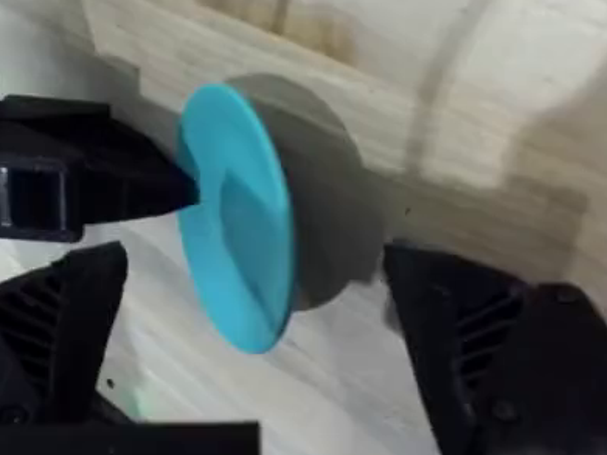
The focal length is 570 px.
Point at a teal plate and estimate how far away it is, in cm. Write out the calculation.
Position in the image: (238, 229)
Edges: (212, 86), (260, 352)
Apparent size = sqrt((260 - 212)**2 + (352 - 86)**2) = 270 px
True size ~ 11.0 cm
Depth = focal length * true size / apparent size = 570 * 11.0 / 270 = 23.2 cm
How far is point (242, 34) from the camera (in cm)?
24.3
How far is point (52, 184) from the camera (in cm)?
22.8
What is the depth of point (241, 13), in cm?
24.0
